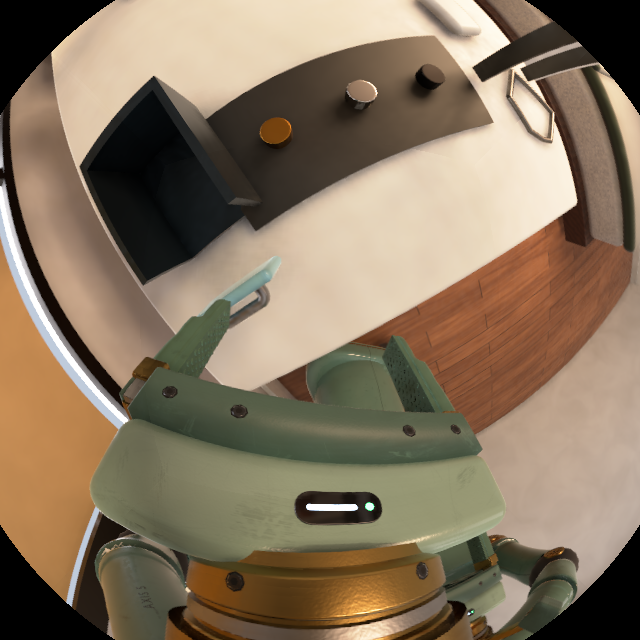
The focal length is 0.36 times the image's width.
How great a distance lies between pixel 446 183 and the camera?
0.19m

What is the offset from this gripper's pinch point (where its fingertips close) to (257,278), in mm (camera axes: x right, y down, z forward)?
(-37, -36, 0)

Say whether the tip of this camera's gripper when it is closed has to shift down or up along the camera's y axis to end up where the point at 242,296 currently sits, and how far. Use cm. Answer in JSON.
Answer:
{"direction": "up", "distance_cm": 2.4}

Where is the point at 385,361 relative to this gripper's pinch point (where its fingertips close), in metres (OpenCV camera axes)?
(0.052, 0.022, 0.004)

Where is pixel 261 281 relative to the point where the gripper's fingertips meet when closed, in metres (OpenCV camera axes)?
(-0.035, -0.034, 0.001)

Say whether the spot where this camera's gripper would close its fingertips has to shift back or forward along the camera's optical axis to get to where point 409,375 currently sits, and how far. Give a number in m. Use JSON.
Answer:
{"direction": "back", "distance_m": 0.031}

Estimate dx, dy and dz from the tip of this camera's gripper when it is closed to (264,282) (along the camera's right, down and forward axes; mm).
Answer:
(-33, -34, 2)

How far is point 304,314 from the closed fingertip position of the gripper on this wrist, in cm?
10.8

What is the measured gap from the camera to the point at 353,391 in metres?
0.76

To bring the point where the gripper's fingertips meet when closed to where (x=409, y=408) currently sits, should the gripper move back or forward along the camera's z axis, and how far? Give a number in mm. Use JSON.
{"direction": "back", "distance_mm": 40}

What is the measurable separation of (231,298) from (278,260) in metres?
0.06

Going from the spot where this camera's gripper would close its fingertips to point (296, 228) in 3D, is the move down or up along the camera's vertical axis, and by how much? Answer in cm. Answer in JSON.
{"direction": "up", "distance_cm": 9.9}

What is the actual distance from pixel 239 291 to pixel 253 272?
29 mm

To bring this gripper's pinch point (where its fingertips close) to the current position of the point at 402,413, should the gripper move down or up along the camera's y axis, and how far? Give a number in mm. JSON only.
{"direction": "down", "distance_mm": 23}

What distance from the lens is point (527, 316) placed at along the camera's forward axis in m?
1.14

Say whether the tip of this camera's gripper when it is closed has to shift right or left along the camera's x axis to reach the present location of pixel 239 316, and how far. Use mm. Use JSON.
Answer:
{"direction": "left", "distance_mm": 61}

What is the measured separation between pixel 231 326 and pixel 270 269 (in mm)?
64

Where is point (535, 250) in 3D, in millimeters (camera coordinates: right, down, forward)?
(1351, -436, 934)

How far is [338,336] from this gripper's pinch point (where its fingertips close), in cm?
12.5

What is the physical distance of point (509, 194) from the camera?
0.19m
